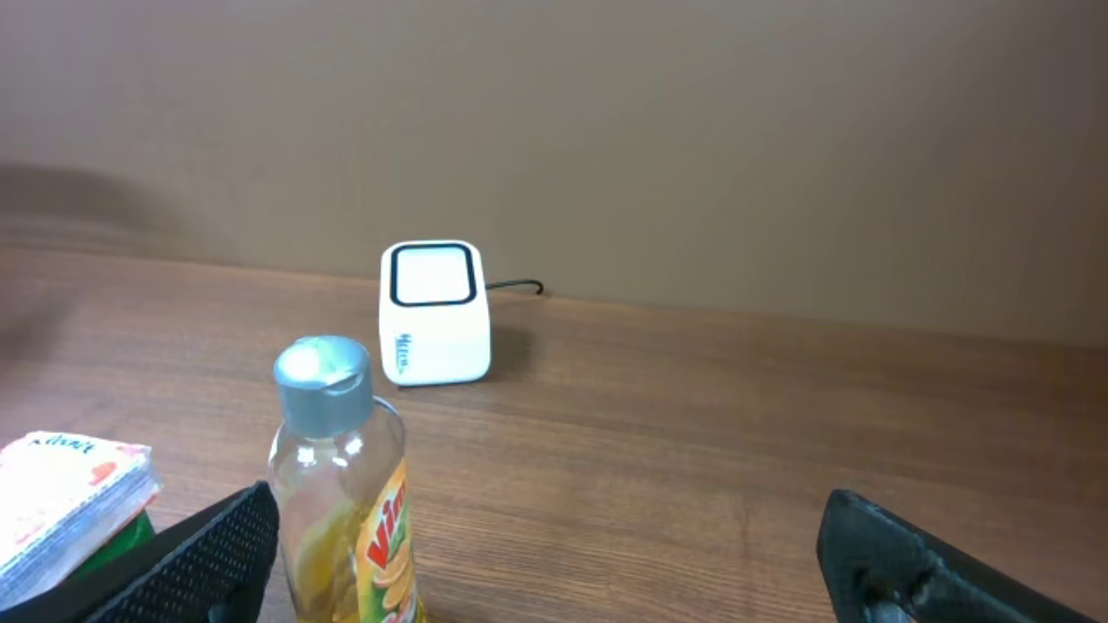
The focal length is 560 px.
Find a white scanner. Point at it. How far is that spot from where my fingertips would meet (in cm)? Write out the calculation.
Where the fingertips would meet: at (547, 516), depth ≈ 9.5 cm
White scanner: at (437, 338), depth ≈ 45.4 cm
Ahead = object depth − fingertip depth = 45.4 − 9.5 = 35.9 cm
Right of the fingertips ≈ -9.0 cm
Down from the fingertips ≈ -1.2 cm
Straight-line distance = √(ahead² + right² + down²) = √(35.9² + (-9.0)² + (-1.2)²) = 37.0 cm
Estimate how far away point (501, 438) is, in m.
0.413
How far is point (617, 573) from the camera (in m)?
0.309
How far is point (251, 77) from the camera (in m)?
0.595
